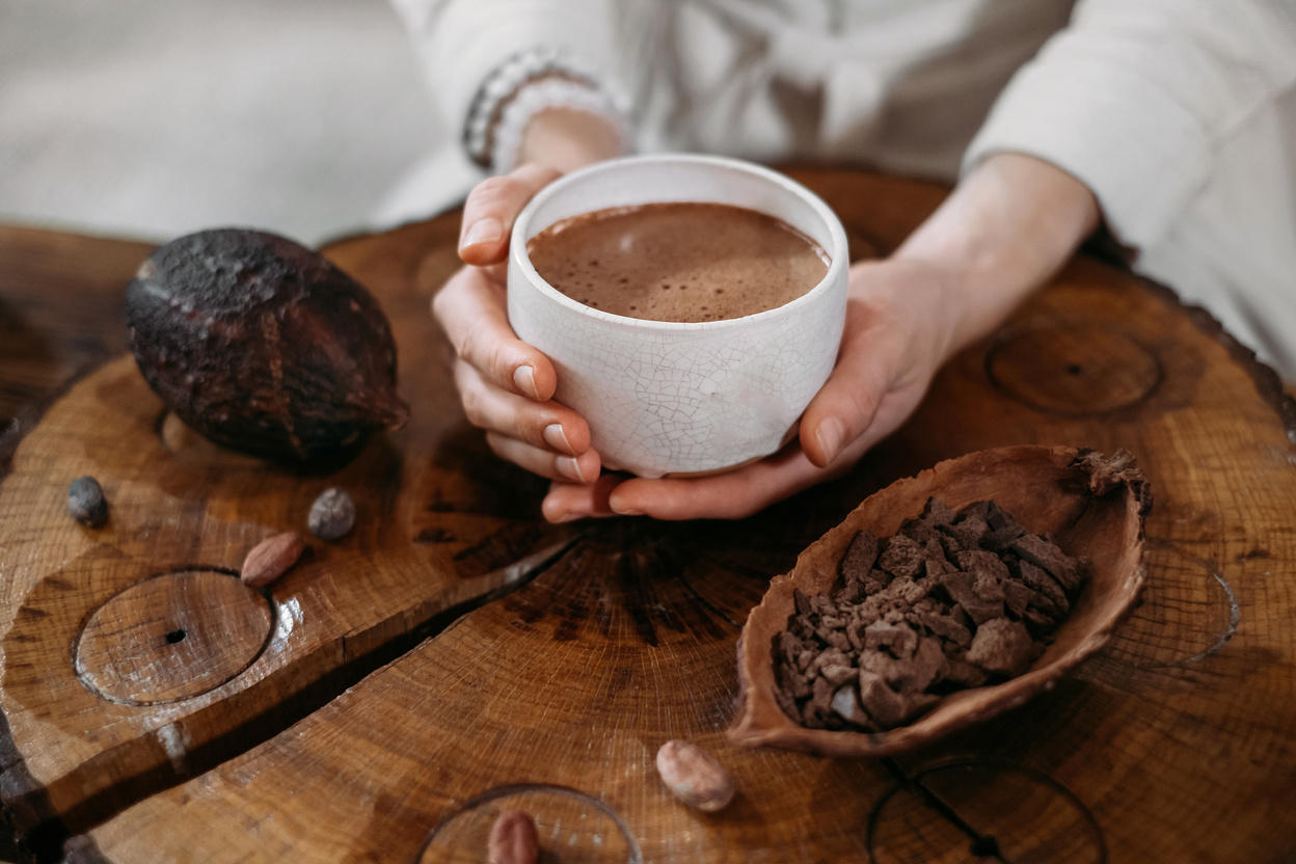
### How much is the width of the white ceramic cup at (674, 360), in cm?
about 10.6 cm

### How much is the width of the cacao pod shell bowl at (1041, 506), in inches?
about 2.9 in

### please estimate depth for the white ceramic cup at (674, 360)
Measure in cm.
about 35.6 cm

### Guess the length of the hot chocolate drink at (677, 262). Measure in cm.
about 9.9 cm

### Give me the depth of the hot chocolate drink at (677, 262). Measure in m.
about 0.406 m

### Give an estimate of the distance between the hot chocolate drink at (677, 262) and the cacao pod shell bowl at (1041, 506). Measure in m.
about 0.142 m

